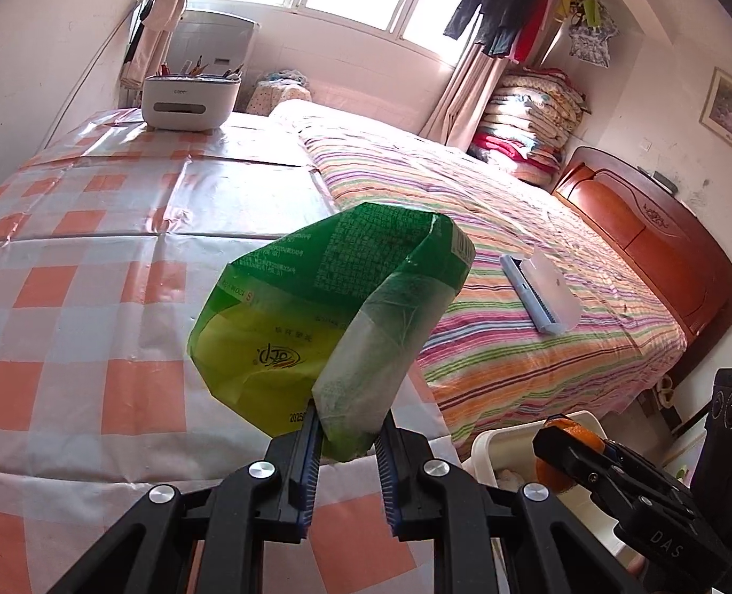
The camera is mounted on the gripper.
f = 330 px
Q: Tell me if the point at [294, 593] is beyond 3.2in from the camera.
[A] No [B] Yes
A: B
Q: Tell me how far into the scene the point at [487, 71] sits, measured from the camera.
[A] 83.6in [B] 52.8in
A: A
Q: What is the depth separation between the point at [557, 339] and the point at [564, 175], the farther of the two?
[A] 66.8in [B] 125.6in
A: A
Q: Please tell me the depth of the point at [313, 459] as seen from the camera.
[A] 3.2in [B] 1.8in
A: A
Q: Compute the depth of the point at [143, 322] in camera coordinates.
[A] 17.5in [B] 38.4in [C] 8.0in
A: C
